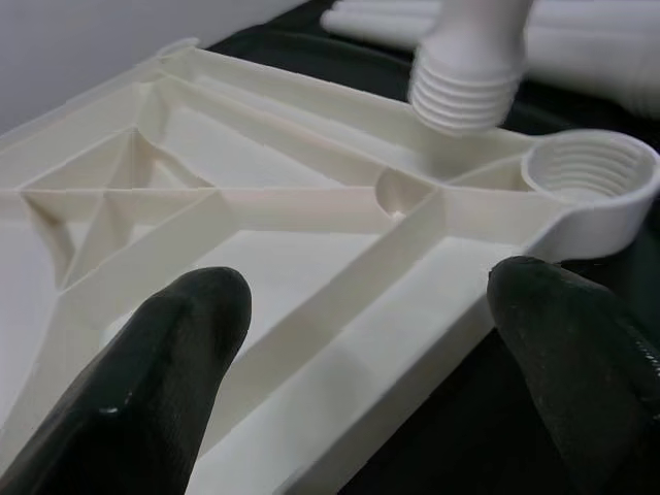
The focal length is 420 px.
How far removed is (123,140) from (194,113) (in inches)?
2.46

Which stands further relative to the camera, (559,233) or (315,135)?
(315,135)

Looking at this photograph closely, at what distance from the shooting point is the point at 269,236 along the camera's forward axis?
227 millimetres

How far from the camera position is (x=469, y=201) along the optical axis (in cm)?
17.3

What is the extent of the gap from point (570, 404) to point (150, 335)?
7.1 centimetres

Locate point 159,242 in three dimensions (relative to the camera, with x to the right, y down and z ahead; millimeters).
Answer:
(-93, -3, 226)

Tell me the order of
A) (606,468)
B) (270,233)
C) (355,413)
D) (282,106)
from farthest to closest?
(282,106) > (270,233) > (355,413) > (606,468)

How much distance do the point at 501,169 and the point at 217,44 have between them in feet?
1.54

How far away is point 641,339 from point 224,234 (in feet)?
0.68

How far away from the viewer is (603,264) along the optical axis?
171 millimetres

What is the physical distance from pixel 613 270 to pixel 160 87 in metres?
0.42

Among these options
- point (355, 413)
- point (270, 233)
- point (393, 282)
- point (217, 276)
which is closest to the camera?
point (217, 276)

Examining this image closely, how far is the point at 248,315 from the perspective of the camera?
0.10 m

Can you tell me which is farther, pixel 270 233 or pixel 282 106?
pixel 282 106

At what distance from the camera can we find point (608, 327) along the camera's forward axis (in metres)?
0.07

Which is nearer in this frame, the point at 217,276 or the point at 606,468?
the point at 606,468

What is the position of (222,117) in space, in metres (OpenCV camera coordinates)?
(-0.089, -0.105, 0.338)

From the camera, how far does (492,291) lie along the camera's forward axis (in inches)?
3.96

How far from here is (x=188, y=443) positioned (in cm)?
6.9

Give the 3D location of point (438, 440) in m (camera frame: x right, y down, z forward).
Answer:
(0.035, 0.064, 0.140)

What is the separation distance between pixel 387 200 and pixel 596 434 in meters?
0.16

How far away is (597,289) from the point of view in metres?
0.08

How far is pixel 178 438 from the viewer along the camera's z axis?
0.07 metres
